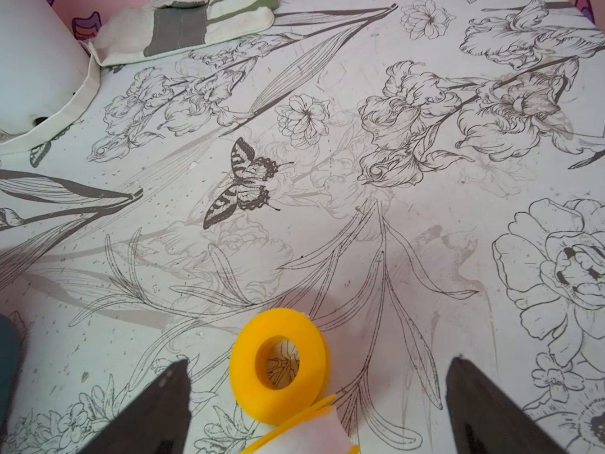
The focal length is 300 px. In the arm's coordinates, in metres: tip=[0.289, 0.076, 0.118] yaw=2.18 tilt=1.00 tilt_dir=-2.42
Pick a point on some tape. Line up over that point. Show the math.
Tape: pixel (306, 451)
Spot straight below the gripper: (348, 389)
Error right in the image ≈ -0.016 m
Error up in the image ≈ -0.023 m
Image right, in the arm's axes = (cos(yaw), sin(yaw)) = (cos(2.18), sin(2.18)) = (-0.572, 0.820)
Image up, in the arm's axes = (-sin(yaw), cos(yaw)) = (-0.820, -0.572)
Move = error right × image right + error up × image up = -0.016 × (-0.572, 0.820) + (-0.023) × (-0.820, -0.572) = (0.028, 0.000) m
Goal = tip + move = (0.289, 0.076) + (0.028, 0.000) = (0.317, 0.076) m
Distance to move = √(0.028² + 0.000²) = 0.028 m
Lined up already (within 0.02 m)? 0.028 ≥ 0.02, so no
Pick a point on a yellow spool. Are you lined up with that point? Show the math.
Yellow spool: pixel (270, 405)
Spot straight below the gripper: (348, 389)
Error right in the image ≈ -0.042 m
Error up in the image ≈ -0.008 m
Image right, in the arm's axes = (cos(yaw), sin(yaw)) = (cos(2.18), sin(2.18)) = (-0.572, 0.820)
Image up, in the arm's axes = (-sin(yaw), cos(yaw)) = (-0.820, -0.572)
Move = error right × image right + error up × image up = -0.042 × (-0.572, 0.820) + (-0.008) × (-0.820, -0.572) = (0.031, -0.030) m
Goal = tip + move = (0.289, 0.076) + (0.031, -0.030) = (0.320, 0.046) m
Distance to move = √(0.031² + (-0.030)²) = 0.043 m
Lined up (within 0.02 m)? 0.043 ≥ 0.02, so no
